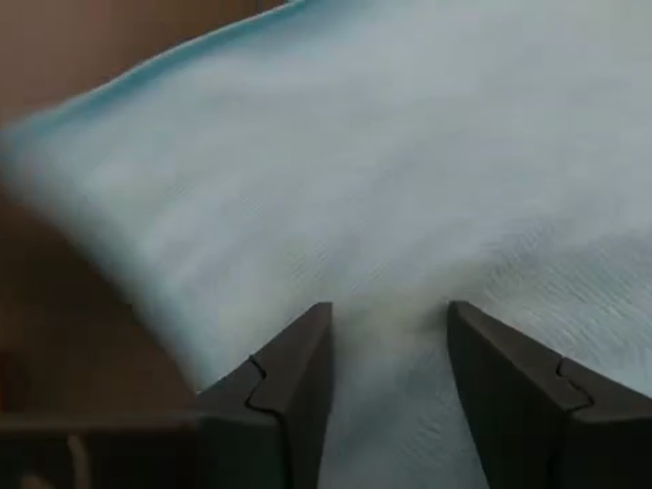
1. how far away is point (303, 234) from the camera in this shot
around 12.8cm
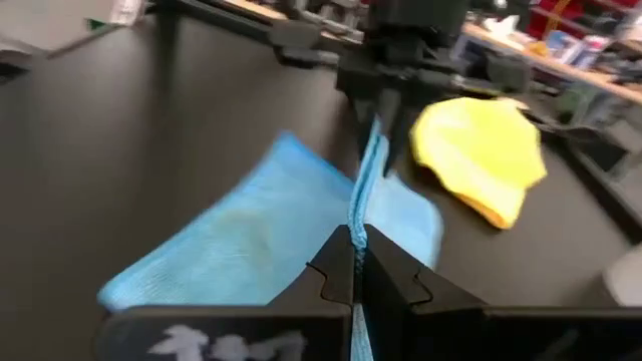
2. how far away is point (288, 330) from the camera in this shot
around 3.5cm
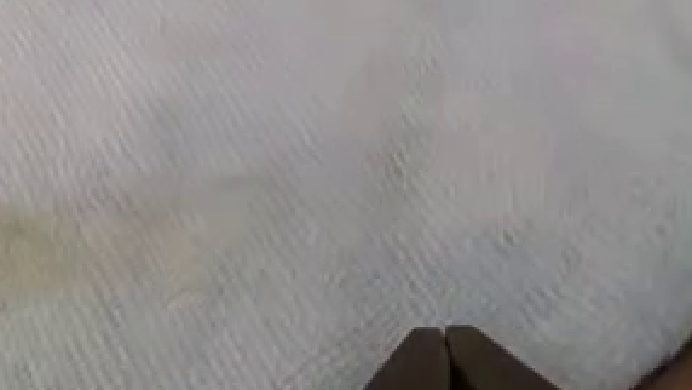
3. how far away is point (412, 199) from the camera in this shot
around 13.2cm
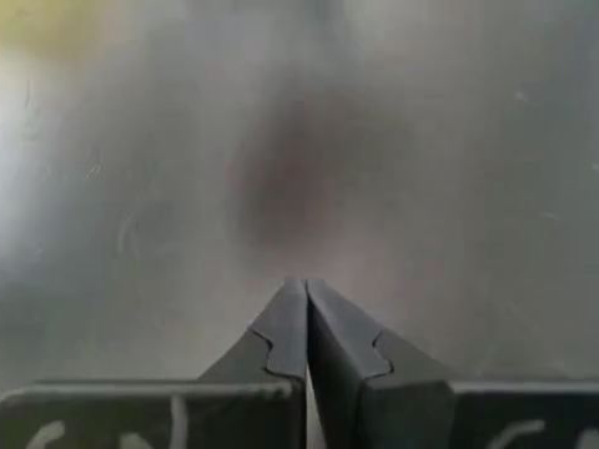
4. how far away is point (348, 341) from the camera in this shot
around 7.1cm
